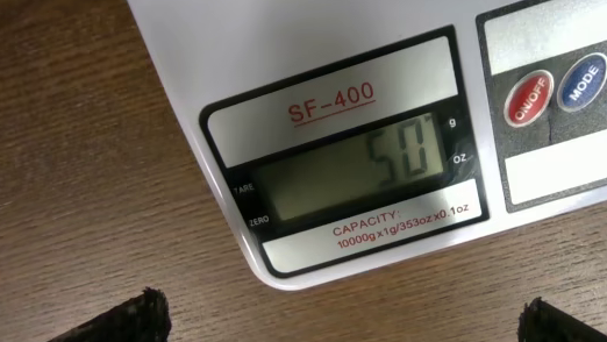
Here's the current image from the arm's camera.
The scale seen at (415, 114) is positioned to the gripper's right.
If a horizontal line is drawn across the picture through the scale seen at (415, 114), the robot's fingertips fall below it.
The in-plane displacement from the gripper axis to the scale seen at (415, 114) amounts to 1.8 centimetres to the right and 4.5 centimetres up.
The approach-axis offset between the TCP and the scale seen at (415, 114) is 2.7 centimetres.
